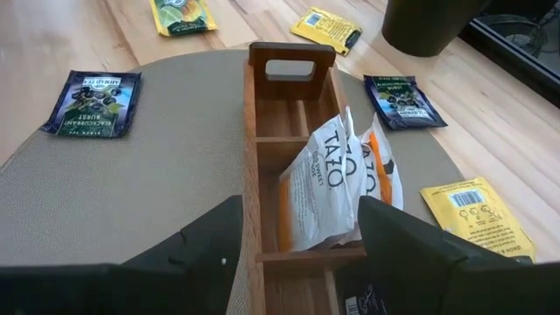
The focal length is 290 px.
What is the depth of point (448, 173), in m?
0.252
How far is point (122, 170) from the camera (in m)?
0.222
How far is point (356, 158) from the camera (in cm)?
15.0
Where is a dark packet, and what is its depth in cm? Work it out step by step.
Position in the image: (92, 114)
Endpoints: (56, 103), (135, 106)
Size in pixels = √((135 - 56)² + (106 - 103)²) = 79 px
Physical size ≈ 6.6 cm
Depth = focal length · physical size / size in pixels = 290 · 6.6 / 79 = 24.2 cm
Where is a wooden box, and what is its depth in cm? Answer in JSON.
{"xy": [292, 101], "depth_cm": 26.7}
